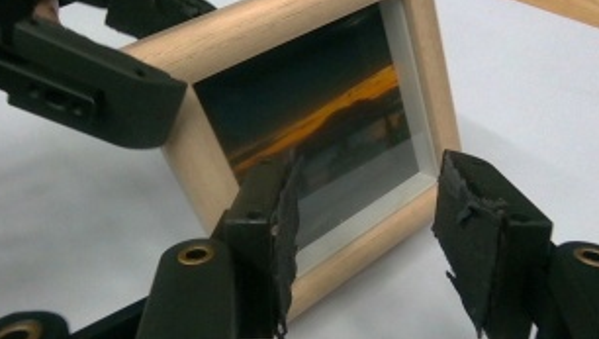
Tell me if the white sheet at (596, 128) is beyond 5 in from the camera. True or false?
True
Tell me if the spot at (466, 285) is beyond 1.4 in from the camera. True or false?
True
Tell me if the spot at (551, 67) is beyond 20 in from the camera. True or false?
False
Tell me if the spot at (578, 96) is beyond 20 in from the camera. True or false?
False
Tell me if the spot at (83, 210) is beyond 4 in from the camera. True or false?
True
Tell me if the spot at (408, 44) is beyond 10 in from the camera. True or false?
False
